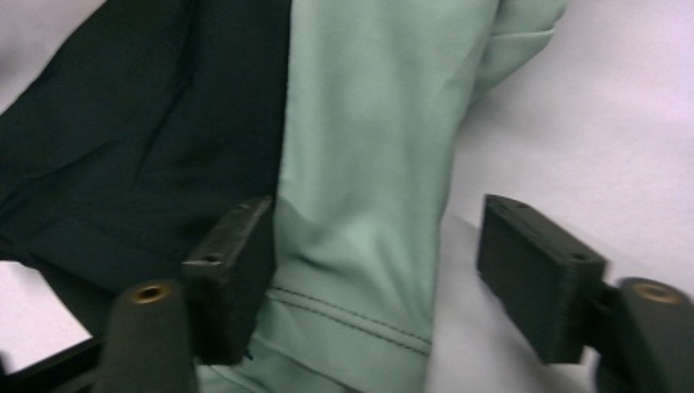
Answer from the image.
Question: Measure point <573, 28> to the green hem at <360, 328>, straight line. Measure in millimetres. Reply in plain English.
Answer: Roughly 147 mm.

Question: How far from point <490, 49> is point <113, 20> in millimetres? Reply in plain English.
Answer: Somewhere around 154 mm.

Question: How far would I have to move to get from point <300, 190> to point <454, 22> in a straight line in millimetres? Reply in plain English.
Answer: It comes to 54 mm.

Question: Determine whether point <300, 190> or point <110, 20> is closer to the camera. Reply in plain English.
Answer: It's point <300, 190>.

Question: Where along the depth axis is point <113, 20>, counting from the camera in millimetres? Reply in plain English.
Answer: Looks like 151 mm.

